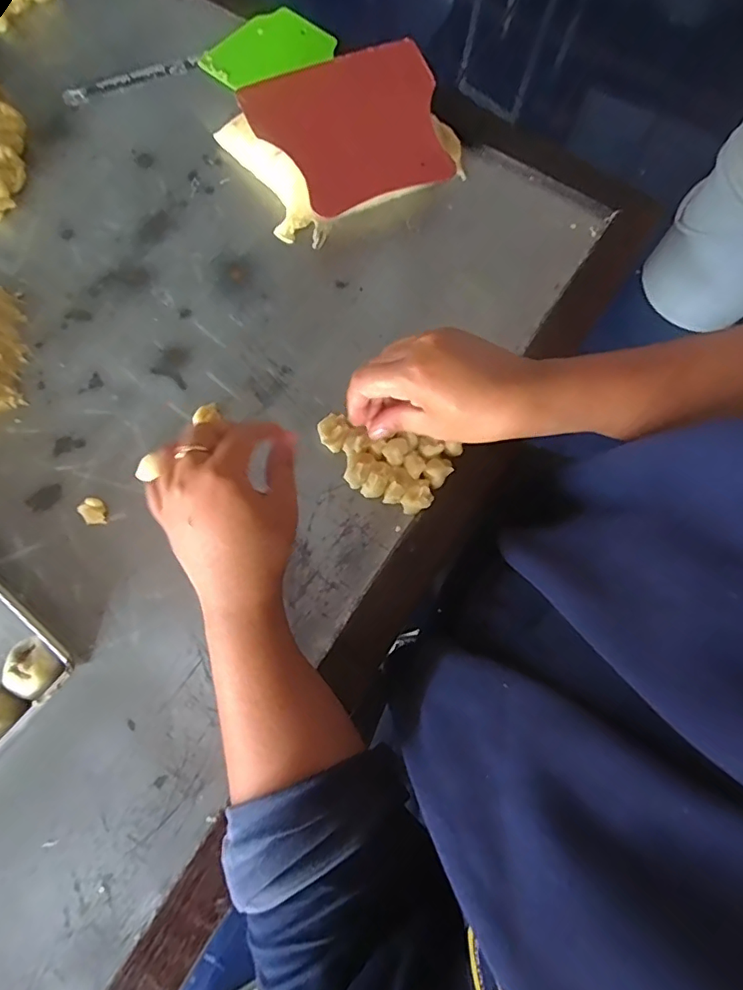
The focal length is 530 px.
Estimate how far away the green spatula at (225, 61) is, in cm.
53.1
